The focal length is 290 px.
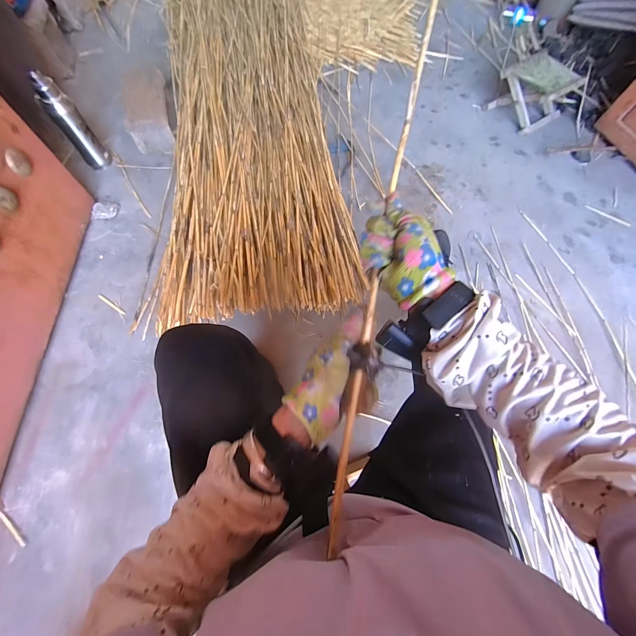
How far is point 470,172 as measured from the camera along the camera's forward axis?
1167mm

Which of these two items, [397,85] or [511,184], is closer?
[511,184]

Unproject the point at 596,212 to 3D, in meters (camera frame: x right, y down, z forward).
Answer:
(1.078, -0.407, 1.135)

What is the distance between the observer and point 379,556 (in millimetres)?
220

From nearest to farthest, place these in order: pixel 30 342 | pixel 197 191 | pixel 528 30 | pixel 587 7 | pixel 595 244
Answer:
pixel 30 342 → pixel 197 191 → pixel 595 244 → pixel 587 7 → pixel 528 30

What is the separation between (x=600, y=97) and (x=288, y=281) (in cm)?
168.1

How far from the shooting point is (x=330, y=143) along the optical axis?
1.162 m

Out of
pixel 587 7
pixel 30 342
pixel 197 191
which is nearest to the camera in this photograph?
pixel 30 342

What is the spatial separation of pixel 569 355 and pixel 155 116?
61.33 inches

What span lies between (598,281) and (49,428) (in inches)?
67.04

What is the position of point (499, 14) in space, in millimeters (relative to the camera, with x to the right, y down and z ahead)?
(996, -1667, 1611)

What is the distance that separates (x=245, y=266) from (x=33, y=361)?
62.0 centimetres

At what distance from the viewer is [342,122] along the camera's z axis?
118.3 cm

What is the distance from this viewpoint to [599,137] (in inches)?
50.75

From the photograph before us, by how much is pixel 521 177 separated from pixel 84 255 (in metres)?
1.627

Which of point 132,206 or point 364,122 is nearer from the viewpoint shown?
point 132,206

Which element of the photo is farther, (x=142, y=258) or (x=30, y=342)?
(x=142, y=258)

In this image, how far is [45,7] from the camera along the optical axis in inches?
45.82

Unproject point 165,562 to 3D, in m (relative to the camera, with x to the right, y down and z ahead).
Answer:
(-0.127, 0.204, 0.244)

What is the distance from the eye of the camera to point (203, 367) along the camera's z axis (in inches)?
15.75

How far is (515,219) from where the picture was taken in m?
1.075

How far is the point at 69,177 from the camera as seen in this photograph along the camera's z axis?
2.909 feet

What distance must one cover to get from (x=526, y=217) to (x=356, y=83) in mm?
956
